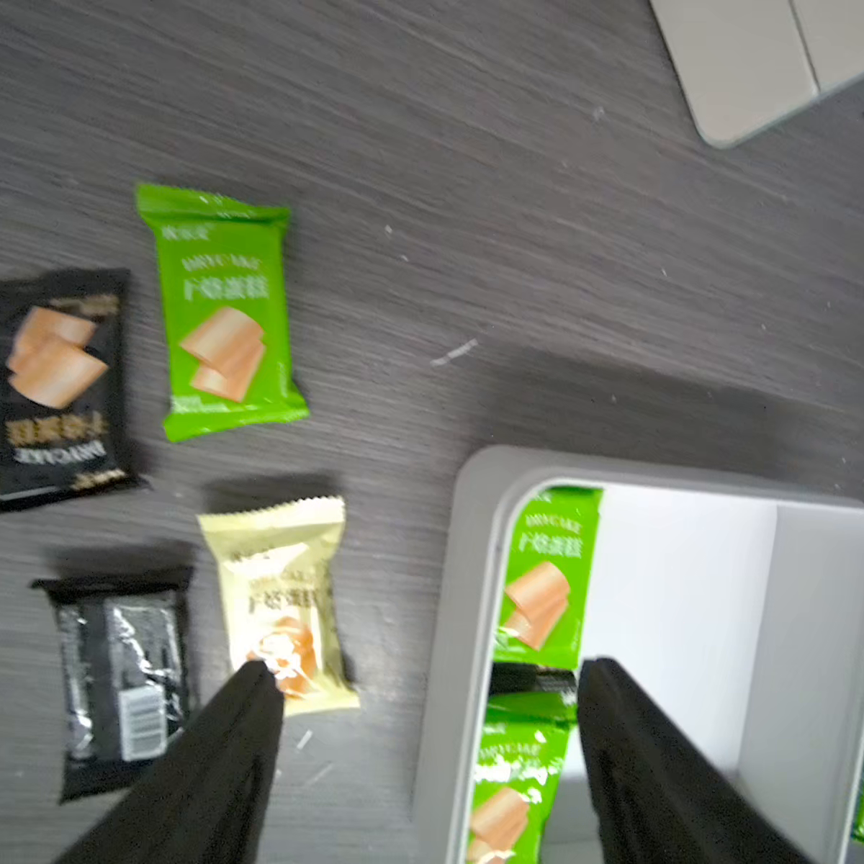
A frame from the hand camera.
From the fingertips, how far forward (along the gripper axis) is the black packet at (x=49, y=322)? The fingertips would draw level with the black packet at (x=49, y=322) after a forward move of 10.1 centimetres.
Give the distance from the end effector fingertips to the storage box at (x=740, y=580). From the end effector fingertips to the storage box it is 24.0 centimetres.
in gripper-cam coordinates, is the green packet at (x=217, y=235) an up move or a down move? In image space, the end effector points at the green packet at (x=217, y=235) after moving up.
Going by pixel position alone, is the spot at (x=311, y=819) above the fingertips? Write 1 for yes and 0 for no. 0.
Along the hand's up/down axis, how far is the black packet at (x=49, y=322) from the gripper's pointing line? The up/down offset of the black packet at (x=49, y=322) from the tool axis, in the gripper's own frame, is 4.1 centimetres up.
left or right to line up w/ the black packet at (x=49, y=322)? Relative to the gripper, the black packet at (x=49, y=322) is on the left.
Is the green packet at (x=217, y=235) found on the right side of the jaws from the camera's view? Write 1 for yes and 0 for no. 0
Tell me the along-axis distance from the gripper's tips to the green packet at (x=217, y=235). Ignoring sideways offset, the green packet at (x=217, y=235) is ahead of the fingertips along the tool axis by 12.4 centimetres.
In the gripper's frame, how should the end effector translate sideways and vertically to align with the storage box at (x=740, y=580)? The in-plane displacement from the gripper axis to the storage box at (x=740, y=580) amounts to 17.5 centimetres right and 9.9 centimetres down.
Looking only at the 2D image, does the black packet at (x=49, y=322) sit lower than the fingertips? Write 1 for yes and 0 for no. 0.
